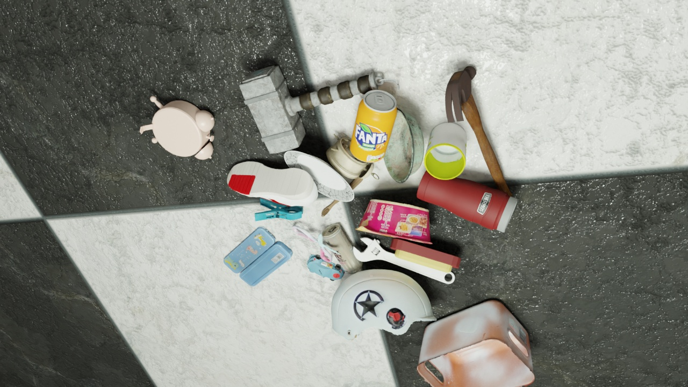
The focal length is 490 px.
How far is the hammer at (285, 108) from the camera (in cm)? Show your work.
Edges: (269, 152), (383, 74)
Actual size parallel to the image plane ≈ 29.5 cm
Size in pixels = √((383 − 269)² + (152 − 74)²) = 138 px
Distance = focal length × actual size / size in pixels = 490 × 29.5 / 138 = 104.7 cm
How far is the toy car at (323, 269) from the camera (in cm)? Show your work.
Edges: (307, 259), (343, 276)
Actual size parallel to the image plane ≈ 10.7 cm
Size in pixels = √((343 − 307)² + (276 − 259)²) = 40 px
Distance = focal length × actual size / size in pixels = 490 × 10.7 / 40 = 131.1 cm
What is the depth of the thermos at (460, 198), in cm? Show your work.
Edges: (420, 180), (511, 216)
Actual size parallel to the image plane ≈ 21.3 cm
Size in pixels = √((511 − 420)² + (216 − 180)²) = 98 px
Distance = focal length × actual size / size in pixels = 490 × 21.3 / 98 = 106.5 cm
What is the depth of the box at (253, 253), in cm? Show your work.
Edges: (241, 278), (282, 242)
Actual size parallel to the image plane ≈ 15.6 cm
Size in pixels = √((282 − 241)² + (278 − 242)²) = 55 px
Distance = focal length × actual size / size in pixels = 490 × 15.6 / 55 = 139.0 cm
